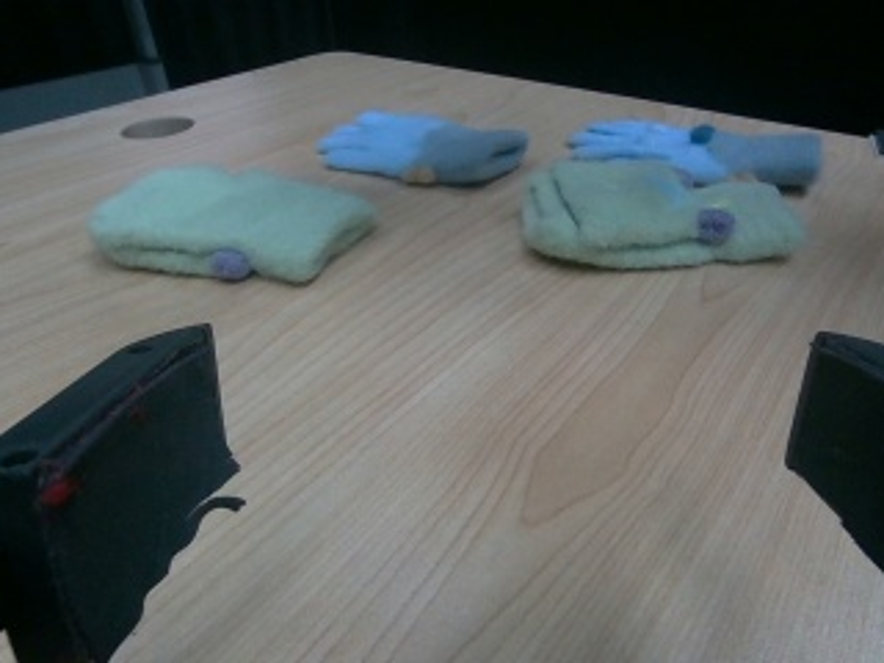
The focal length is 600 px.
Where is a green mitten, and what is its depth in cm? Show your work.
Location: (200, 222)
Opposite edges: (92, 216), (365, 234)
Size in the image = √((365 - 92)² + (234 - 216)²) = 274 px
Actual size ≈ 11.7 cm
Distance from the camera = focal length × actual size / size in the image = 600 × 11.7 / 274 = 25.6 cm
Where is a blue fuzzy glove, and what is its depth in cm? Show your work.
Location: (708, 153)
Opposite edges: (570, 144), (817, 163)
Size in the image = √((817 - 570)² + (163 - 144)²) = 248 px
Actual size ≈ 13.3 cm
Distance from the camera = focal length × actual size / size in the image = 600 × 13.3 / 248 = 32.2 cm
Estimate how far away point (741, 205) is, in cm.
25.8
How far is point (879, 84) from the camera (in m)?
0.423
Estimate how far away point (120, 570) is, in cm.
6.7
